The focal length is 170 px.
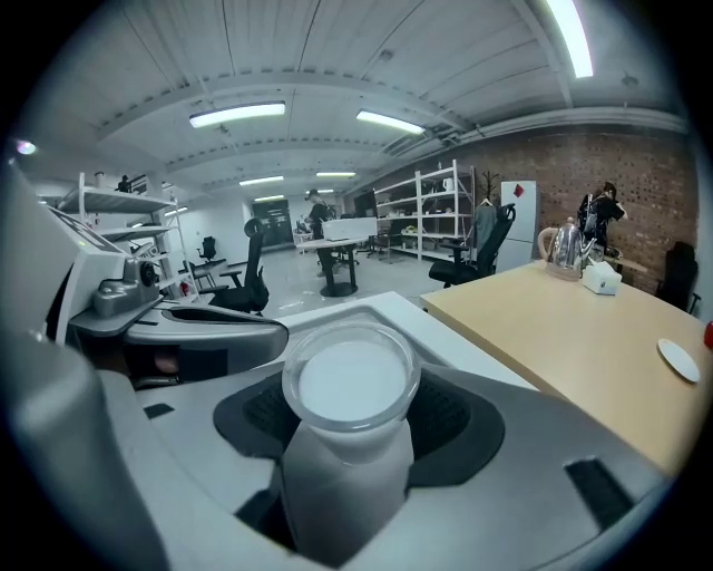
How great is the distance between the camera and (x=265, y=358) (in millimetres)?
113

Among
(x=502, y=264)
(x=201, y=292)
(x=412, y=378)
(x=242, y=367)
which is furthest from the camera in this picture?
(x=502, y=264)

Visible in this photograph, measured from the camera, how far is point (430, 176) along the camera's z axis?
2.914 metres

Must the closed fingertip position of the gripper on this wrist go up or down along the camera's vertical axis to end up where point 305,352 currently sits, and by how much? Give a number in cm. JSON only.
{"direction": "up", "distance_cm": 2.1}

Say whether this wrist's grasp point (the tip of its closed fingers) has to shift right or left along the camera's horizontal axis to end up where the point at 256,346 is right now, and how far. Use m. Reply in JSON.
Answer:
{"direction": "left", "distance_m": 0.065}

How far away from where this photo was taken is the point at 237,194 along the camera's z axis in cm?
473.8

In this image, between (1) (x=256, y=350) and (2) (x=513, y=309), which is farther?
(2) (x=513, y=309)

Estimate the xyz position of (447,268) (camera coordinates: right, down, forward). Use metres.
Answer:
(0.873, -0.119, 1.503)

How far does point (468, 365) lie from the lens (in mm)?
173

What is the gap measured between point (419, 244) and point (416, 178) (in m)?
1.433

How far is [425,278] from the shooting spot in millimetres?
2642

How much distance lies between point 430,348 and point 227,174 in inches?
222.05

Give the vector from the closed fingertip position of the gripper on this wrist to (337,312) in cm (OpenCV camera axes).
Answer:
(-3.0, 0.8, 20.8)

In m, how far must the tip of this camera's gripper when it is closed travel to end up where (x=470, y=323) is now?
0.294

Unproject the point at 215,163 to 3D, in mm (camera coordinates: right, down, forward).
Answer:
(-3118, -2596, 2620)

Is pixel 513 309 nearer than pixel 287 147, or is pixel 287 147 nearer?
pixel 513 309

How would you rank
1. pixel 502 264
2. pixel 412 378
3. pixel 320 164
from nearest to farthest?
pixel 412 378, pixel 502 264, pixel 320 164

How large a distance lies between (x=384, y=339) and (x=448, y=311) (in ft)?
1.088

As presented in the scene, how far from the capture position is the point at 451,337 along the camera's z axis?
24.1 cm

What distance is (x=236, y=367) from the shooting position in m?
0.096

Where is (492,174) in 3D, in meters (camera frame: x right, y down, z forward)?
(2.432, -1.889, 2.215)

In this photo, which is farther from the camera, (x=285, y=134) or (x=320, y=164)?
(x=320, y=164)

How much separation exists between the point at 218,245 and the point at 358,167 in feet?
18.247

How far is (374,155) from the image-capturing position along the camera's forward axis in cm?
393.1

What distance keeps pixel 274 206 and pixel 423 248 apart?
16.518 ft

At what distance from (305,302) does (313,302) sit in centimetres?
11.4

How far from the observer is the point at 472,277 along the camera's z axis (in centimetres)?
133.9
